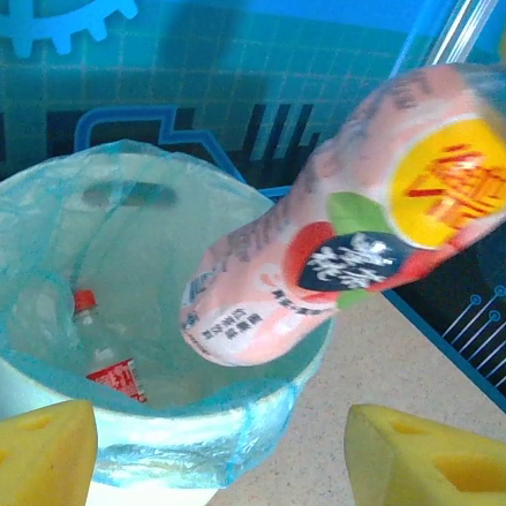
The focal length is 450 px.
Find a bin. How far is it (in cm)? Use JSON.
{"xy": [167, 442], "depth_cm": 24.0}
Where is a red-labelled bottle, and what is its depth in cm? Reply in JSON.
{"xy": [115, 376], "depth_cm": 42.5}
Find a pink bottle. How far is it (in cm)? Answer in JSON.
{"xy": [352, 234], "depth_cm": 16.3}
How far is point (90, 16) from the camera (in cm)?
40.7
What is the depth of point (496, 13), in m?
0.621
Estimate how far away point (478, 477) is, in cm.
6.9
